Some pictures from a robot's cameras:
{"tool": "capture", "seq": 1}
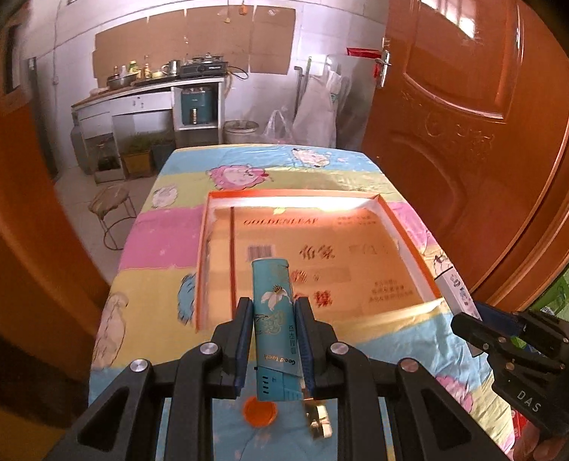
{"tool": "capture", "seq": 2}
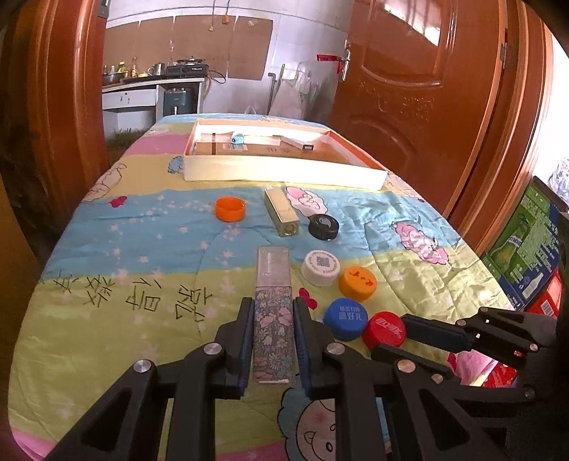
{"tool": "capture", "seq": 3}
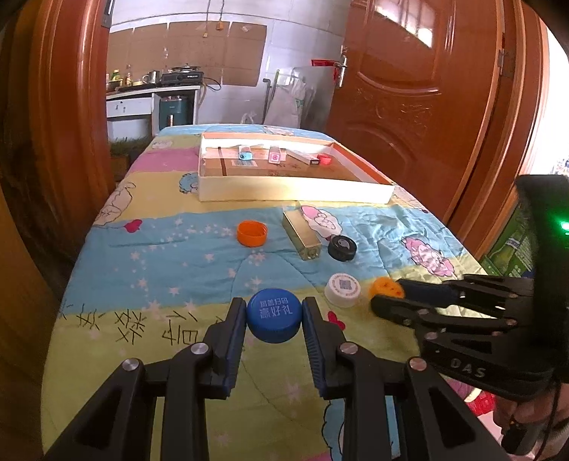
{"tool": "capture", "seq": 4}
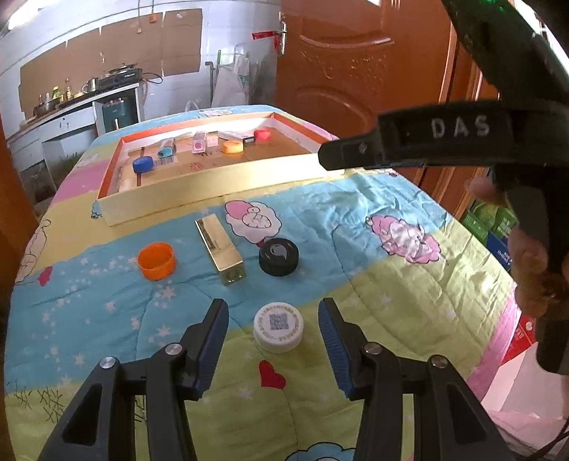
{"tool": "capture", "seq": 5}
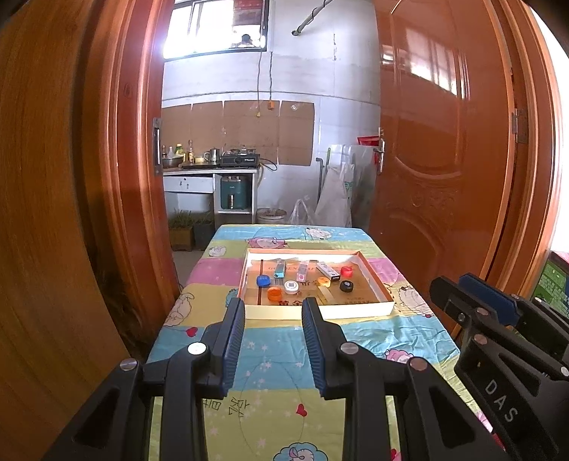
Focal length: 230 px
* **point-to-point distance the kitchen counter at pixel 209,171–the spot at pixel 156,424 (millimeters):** 1761
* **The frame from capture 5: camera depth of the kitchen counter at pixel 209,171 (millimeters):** 1729
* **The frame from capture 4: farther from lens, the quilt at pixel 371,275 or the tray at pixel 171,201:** tray
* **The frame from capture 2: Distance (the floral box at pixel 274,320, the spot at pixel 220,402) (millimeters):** 56
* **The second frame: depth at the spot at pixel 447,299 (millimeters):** 184
